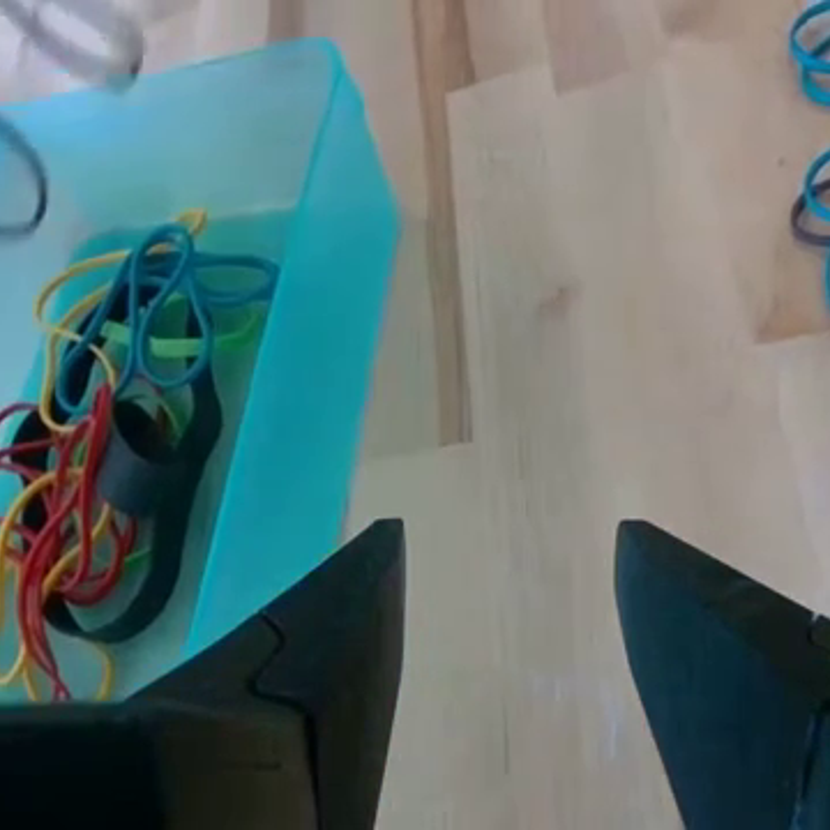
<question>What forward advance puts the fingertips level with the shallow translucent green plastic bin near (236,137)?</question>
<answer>approximately 19.9 cm</answer>
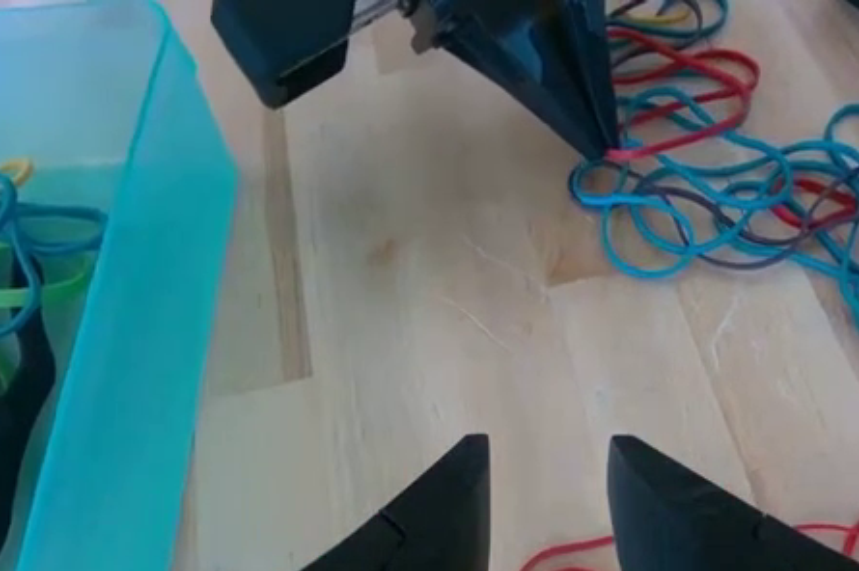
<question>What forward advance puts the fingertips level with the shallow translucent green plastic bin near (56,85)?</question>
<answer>approximately 15.4 cm</answer>
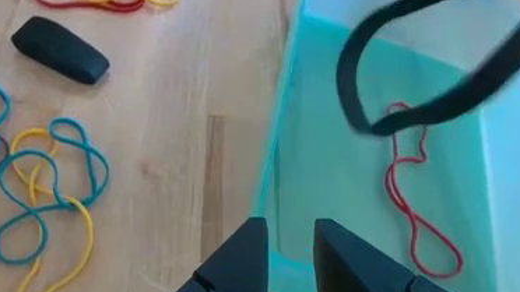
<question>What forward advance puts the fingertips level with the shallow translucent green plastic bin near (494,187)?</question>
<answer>approximately 20.6 cm</answer>
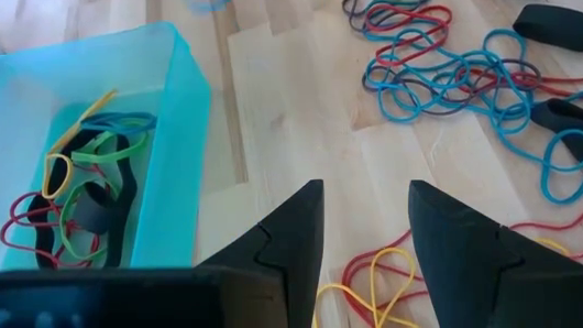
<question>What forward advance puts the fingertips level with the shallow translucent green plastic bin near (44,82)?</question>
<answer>approximately 21.7 cm</answer>
